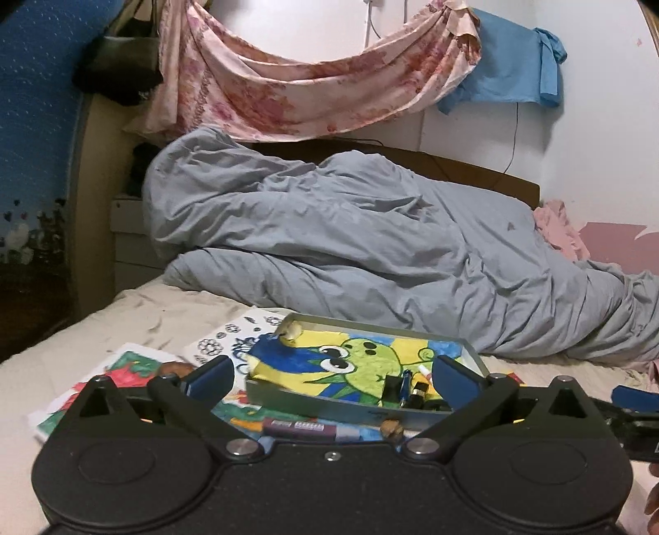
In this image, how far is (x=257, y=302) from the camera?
67.9 cm

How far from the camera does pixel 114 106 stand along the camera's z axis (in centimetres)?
81.3

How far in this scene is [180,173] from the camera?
0.76 meters

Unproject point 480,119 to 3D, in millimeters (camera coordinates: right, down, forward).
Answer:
(738, -827, 1272)

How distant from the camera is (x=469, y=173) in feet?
4.31

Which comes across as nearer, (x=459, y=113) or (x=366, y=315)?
(x=366, y=315)

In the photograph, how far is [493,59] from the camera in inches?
43.58

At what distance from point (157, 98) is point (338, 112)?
2.454 ft

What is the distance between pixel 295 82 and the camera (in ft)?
3.35

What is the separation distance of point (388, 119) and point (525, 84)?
83.4 cm

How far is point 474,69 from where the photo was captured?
1.13 meters

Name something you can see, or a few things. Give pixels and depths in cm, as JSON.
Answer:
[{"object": "crumpled grey duvet", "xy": [350, 238], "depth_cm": 66.2}, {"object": "shallow grey tray", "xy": [329, 401], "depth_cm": 34.7}, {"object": "purple tube", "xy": [298, 428], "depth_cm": 31.7}, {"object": "walnut", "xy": [391, 428], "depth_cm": 32.0}]

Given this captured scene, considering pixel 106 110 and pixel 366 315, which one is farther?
pixel 106 110

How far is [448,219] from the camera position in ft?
2.60

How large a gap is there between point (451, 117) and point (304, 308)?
1269mm

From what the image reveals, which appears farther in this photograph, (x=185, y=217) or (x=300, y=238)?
(x=185, y=217)

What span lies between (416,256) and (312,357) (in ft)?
1.08

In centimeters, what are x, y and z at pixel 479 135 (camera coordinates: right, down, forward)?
(73.1, -74.5, 129.4)
